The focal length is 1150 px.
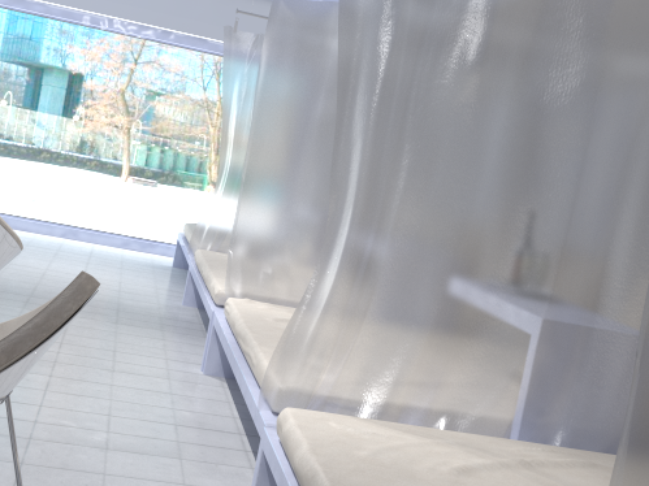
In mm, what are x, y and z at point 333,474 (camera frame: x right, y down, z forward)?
(21, 525, 2606)

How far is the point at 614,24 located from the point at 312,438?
154 centimetres

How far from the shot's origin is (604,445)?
356 cm

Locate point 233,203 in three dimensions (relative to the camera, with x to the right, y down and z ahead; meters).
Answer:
(-0.60, -0.26, 7.75)

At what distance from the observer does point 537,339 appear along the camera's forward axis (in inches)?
136

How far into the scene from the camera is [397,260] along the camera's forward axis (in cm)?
343

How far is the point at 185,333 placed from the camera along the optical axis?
661 cm

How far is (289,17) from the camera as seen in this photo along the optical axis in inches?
216

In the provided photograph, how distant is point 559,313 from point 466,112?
0.68 metres

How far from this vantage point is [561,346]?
3.52 metres

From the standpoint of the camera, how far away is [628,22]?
11.3 feet

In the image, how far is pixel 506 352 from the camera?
3489 mm

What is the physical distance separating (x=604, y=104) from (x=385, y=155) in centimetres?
68

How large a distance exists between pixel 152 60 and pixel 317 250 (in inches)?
274

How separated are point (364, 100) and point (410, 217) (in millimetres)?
372

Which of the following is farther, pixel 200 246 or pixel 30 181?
pixel 30 181

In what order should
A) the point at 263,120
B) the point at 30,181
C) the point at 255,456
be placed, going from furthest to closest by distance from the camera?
the point at 30,181
the point at 263,120
the point at 255,456

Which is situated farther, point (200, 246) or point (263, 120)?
point (200, 246)

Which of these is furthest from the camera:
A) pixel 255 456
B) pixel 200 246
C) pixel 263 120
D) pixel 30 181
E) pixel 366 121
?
pixel 30 181

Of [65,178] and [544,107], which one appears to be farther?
[65,178]

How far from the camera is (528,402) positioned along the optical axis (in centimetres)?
350

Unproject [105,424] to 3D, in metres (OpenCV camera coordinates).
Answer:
(-0.80, 0.66, 4.27)

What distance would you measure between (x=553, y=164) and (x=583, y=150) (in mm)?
99
